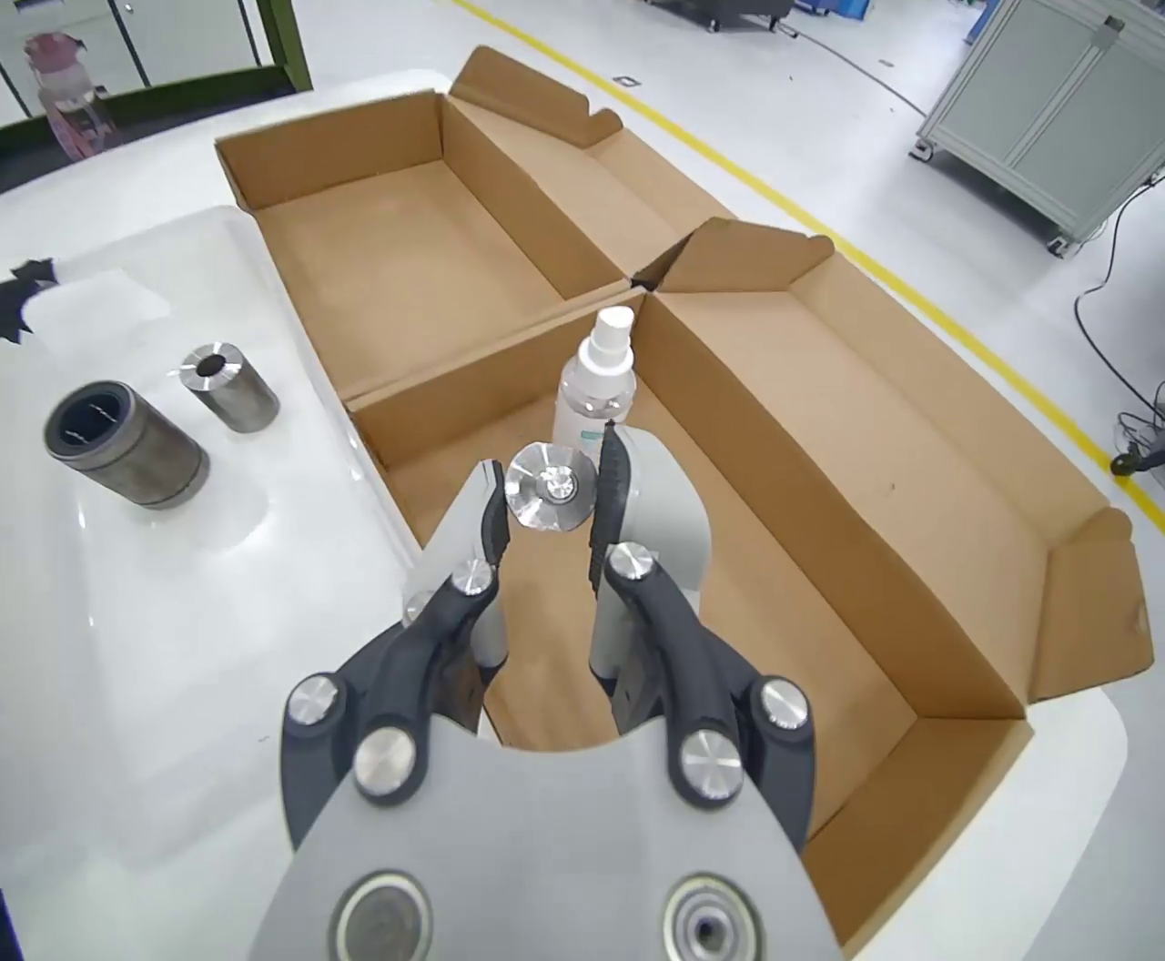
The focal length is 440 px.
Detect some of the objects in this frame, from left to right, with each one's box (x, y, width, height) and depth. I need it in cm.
- small metal cylinder: [44, 381, 165, 128]; 21.9 cm
- grey metal cabinet: [116, 0, 142, 85]; 123.4 cm
- small metal cylinder: [179, 342, 100, 91]; 26.1 cm
- brown cardboard box: [220, 51, 932, 903]; 22.9 cm
- clear spray bottle: [552, 306, 85, 159]; 20.8 cm

